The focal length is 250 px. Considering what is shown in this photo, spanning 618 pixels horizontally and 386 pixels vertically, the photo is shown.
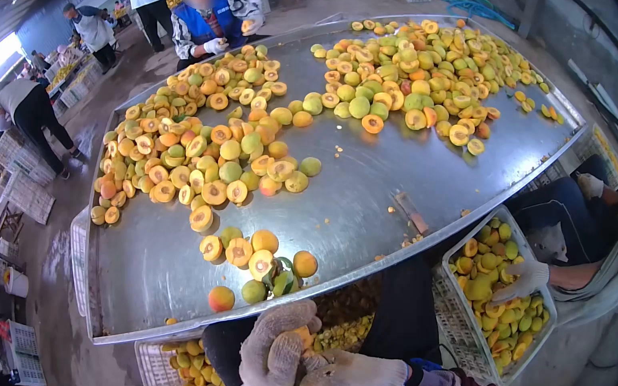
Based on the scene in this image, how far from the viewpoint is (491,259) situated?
2.047 feet

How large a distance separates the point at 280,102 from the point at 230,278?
61.4 cm

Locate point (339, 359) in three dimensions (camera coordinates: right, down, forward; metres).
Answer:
(0.038, 0.190, 0.234)

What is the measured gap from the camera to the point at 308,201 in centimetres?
62.5

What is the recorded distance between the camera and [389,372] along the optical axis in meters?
0.219

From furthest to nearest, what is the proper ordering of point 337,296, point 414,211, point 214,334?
point 337,296, point 414,211, point 214,334

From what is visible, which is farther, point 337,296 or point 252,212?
point 337,296

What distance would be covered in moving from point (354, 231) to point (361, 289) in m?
0.347

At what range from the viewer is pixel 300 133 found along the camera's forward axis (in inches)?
33.27

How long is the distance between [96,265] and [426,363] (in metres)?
0.970

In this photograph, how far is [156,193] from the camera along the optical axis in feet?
2.121

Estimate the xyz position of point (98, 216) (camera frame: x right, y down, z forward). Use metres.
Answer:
(-0.722, 0.076, 0.616)

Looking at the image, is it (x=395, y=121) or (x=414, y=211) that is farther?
(x=395, y=121)

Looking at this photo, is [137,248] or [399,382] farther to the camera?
[137,248]

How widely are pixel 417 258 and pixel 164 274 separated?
640mm

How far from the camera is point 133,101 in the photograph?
936 millimetres

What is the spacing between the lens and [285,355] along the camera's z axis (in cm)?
19.7

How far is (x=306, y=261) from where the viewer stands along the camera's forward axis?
0.514 metres

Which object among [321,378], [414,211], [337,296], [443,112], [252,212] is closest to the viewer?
[321,378]

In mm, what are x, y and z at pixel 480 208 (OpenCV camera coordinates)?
(428, 36, 504)

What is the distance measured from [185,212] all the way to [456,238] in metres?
0.800

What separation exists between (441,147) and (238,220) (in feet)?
2.073

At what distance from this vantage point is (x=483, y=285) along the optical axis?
59.5 centimetres
